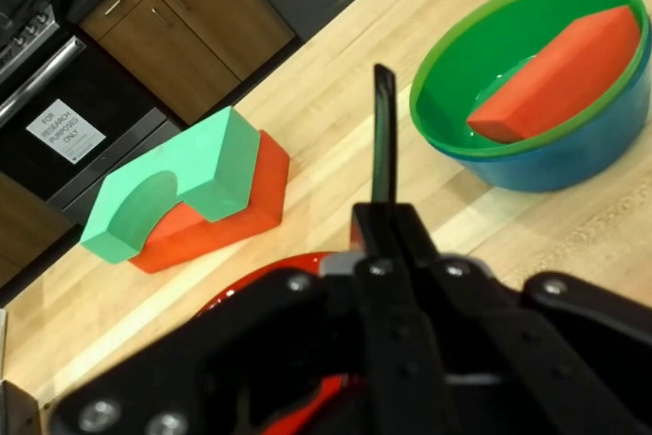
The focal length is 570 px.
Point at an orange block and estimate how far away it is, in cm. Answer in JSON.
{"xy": [562, 78], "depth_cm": 26.6}
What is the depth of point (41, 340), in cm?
56.8
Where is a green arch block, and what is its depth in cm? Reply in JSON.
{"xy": [209, 159], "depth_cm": 40.3}
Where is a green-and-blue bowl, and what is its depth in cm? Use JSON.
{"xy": [573, 154], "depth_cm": 26.9}
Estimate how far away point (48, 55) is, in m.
2.477
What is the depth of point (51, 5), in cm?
252.4
